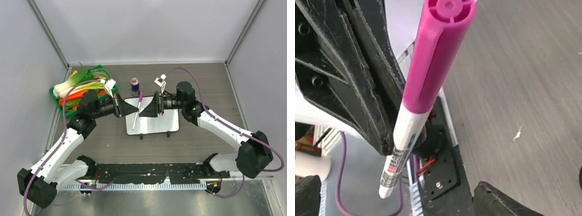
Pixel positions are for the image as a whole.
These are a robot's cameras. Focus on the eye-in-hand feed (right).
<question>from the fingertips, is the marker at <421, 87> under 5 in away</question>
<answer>yes</answer>
